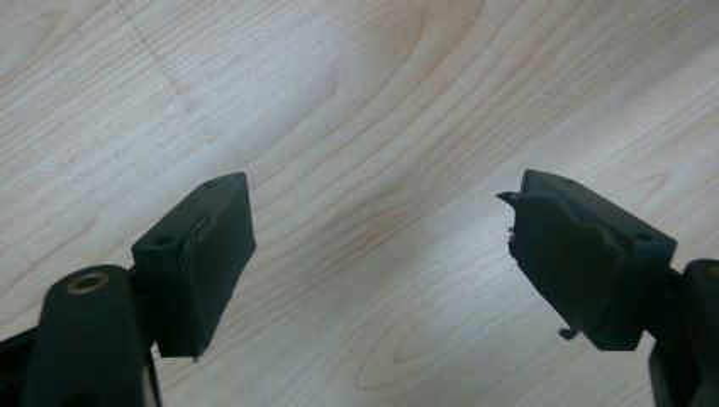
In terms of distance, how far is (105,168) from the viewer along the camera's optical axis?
0.171 m

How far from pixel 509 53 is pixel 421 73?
0.145ft

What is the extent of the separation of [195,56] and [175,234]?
5.24 inches

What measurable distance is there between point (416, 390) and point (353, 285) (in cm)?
5.5

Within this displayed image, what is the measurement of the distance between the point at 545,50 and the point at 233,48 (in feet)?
0.493

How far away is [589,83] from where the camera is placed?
17.6 cm

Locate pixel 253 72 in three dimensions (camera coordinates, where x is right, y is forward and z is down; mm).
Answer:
(-51, 175, -63)

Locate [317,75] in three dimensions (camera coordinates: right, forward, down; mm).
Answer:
(-20, 175, -61)

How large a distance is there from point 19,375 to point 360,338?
0.125 m

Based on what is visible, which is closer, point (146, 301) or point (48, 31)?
point (146, 301)

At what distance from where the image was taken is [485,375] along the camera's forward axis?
167 mm

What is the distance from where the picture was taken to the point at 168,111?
173 mm

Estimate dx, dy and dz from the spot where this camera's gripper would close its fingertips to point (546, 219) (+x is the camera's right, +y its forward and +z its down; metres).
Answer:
(0.043, -0.015, 0.009)

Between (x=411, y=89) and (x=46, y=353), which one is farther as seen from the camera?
(x=411, y=89)

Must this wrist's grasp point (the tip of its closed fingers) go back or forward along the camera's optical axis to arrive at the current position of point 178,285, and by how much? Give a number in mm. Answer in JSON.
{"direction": "back", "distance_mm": 36}

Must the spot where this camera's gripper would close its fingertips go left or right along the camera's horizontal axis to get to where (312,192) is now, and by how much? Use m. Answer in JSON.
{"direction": "left", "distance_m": 0.026}

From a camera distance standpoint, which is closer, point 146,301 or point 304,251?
point 146,301

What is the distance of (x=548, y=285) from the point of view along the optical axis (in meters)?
0.094

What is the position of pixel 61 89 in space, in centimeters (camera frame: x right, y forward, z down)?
(-14.1, 17.3, -5.4)

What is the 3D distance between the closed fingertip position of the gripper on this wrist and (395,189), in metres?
0.065

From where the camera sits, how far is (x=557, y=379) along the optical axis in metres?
0.168

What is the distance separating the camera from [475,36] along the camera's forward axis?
0.177 metres

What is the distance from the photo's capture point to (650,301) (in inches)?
2.84

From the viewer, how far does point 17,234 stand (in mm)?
169

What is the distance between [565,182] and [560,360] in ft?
0.372
